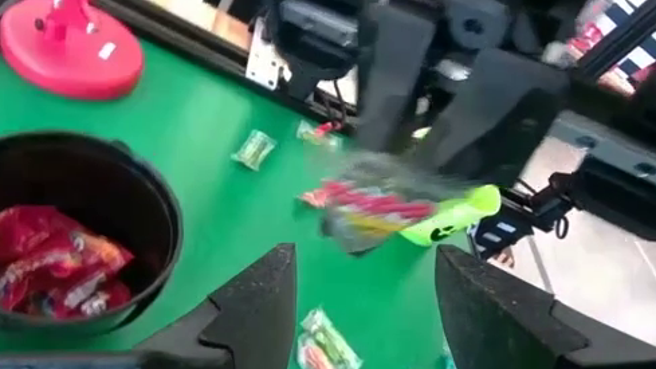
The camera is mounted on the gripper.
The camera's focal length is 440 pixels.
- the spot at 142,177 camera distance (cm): 34
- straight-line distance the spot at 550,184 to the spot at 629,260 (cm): 330
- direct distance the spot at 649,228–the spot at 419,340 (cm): 42
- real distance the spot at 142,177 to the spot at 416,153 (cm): 27
